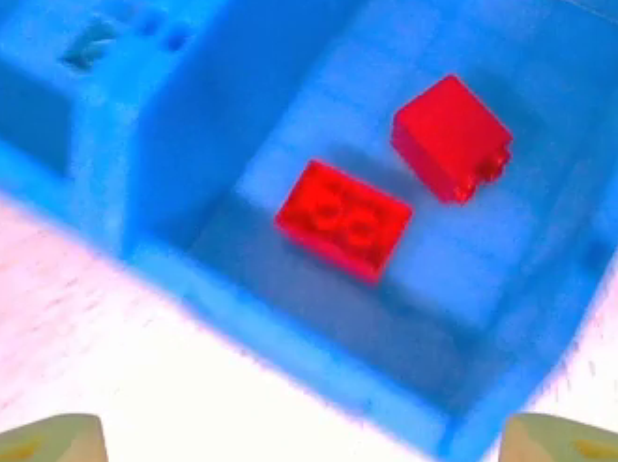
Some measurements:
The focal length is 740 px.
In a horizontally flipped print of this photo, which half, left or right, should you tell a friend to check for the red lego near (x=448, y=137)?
left
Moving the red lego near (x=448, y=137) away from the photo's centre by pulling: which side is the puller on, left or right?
right
